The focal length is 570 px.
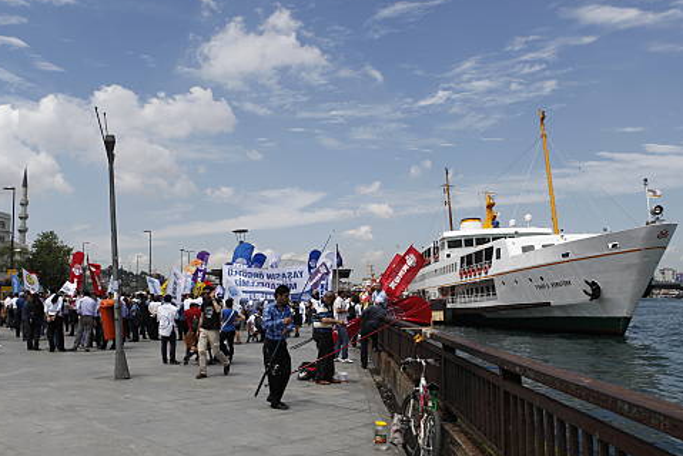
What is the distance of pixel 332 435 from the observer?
279 inches

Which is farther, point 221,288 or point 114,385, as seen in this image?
point 221,288

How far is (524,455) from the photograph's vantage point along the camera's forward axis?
3.89 meters

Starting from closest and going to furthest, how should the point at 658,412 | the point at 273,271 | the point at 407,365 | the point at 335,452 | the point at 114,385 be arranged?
the point at 658,412 → the point at 335,452 → the point at 407,365 → the point at 114,385 → the point at 273,271

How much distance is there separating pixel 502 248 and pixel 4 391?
28.2 meters

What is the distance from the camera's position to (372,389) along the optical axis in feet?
36.4

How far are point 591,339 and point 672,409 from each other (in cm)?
2917

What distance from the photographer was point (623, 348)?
26.1 metres

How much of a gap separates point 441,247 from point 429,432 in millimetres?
39394

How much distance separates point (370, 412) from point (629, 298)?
75.2 ft

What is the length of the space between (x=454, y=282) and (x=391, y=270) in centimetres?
3149

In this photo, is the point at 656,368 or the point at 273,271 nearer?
the point at 273,271

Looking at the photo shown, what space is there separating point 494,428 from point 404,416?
2041 mm

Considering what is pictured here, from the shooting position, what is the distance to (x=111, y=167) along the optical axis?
39.2 ft

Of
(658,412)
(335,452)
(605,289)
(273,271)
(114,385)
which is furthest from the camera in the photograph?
(605,289)

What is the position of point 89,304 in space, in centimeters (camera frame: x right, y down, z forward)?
(-793, 240, 1755)

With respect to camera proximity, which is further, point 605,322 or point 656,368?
point 605,322

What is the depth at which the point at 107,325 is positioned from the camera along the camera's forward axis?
58.2 ft

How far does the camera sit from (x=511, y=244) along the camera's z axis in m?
32.7

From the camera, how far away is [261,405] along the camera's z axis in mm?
8897

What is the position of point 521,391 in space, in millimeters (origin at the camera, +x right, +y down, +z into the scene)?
(1214, 1109, 3961)

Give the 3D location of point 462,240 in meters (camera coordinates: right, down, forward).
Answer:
(8.72, 0.89, 42.11)

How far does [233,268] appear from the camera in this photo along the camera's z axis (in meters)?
15.9
